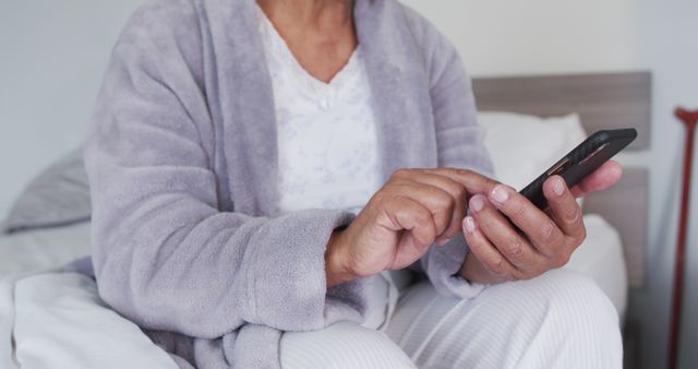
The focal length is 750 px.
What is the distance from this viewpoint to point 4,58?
2012 millimetres

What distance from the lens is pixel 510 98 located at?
182 cm

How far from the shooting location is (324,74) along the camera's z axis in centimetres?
110

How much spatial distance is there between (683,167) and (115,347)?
135cm

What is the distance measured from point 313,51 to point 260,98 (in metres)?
0.16

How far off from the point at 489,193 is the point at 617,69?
44.9 inches

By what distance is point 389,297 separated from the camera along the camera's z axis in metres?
1.04

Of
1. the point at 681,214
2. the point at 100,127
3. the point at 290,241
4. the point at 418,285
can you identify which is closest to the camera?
the point at 290,241

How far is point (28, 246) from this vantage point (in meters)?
1.56

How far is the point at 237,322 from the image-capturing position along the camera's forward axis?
789 mm

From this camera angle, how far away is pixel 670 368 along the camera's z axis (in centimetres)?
170

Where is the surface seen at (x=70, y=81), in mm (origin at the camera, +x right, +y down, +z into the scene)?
(-769, -284, 2072)

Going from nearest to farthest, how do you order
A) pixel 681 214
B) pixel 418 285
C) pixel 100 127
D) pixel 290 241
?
1. pixel 290 241
2. pixel 100 127
3. pixel 418 285
4. pixel 681 214

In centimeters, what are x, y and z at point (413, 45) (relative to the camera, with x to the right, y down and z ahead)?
(10, -21, 114)

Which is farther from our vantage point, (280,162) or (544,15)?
(544,15)

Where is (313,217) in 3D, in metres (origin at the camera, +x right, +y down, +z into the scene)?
(-0.04, 0.03, 0.78)

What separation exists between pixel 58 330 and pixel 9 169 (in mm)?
1437

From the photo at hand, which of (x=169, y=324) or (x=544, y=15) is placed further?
(x=544, y=15)

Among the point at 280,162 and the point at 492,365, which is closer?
the point at 492,365

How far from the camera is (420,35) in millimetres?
1170

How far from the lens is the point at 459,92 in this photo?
1.15 metres

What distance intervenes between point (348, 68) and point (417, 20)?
152 millimetres

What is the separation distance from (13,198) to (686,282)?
5.76 feet
